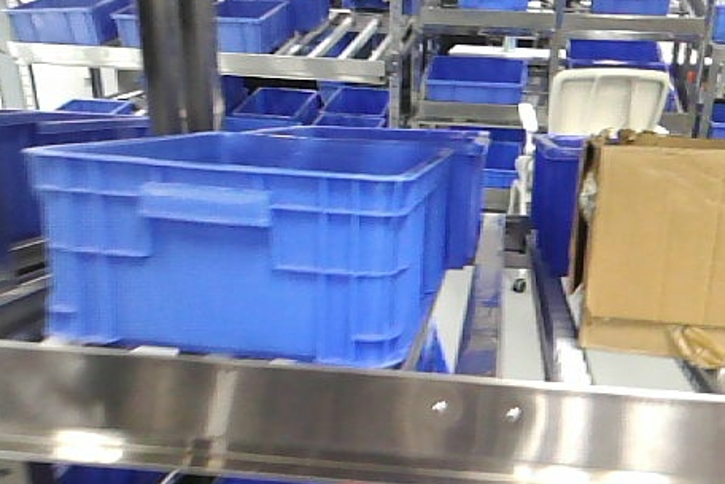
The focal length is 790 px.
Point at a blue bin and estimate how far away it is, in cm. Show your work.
Pixel: (245, 226)
Opposite edges: (46, 233), (424, 257)
Apparent size = √((424 - 46)² + (257 - 233)²) = 379 px
Real size ≈ 31.2 cm
Depth = focal length · real size / apparent size = 790 · 31.2 / 379 = 65.0 cm
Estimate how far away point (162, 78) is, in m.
1.224
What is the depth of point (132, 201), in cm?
63.4
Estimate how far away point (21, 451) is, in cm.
65.0
